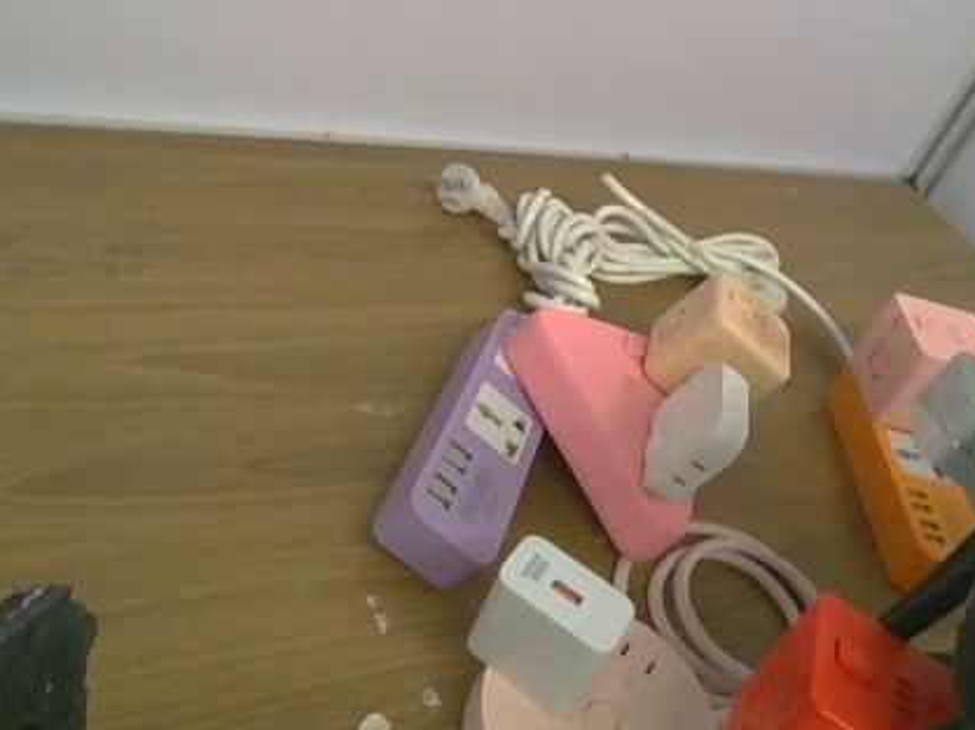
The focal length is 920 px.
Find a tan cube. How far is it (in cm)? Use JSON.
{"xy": [721, 321], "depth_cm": 47.0}
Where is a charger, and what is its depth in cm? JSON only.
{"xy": [550, 625], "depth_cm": 33.1}
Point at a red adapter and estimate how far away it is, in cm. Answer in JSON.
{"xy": [840, 691], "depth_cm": 27.1}
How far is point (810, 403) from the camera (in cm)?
60.6
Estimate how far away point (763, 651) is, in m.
0.44
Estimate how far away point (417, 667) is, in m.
0.38
